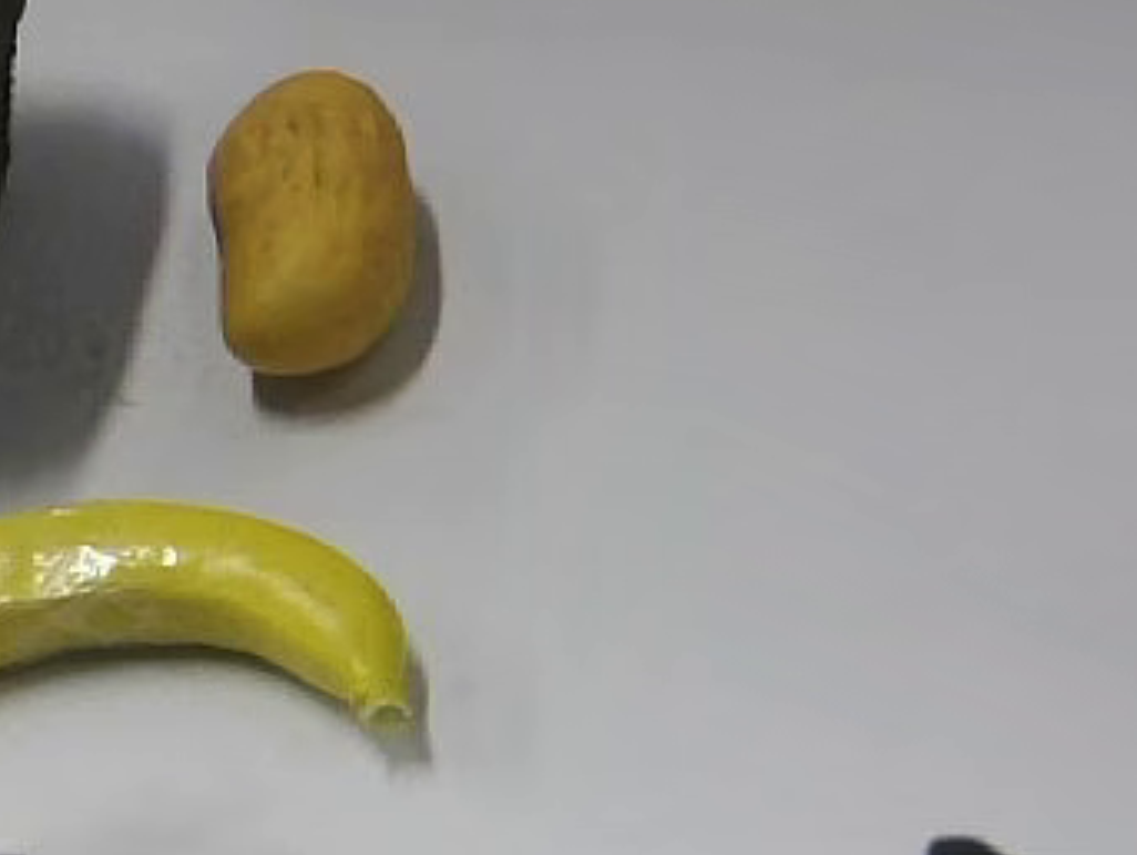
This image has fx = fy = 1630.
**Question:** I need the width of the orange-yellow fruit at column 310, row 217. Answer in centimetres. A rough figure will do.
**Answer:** 5

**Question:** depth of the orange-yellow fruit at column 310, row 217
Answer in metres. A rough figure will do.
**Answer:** 0.43

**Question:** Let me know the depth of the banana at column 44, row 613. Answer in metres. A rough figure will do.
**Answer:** 0.37

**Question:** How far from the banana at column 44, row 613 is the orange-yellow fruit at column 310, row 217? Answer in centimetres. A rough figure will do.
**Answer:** 13

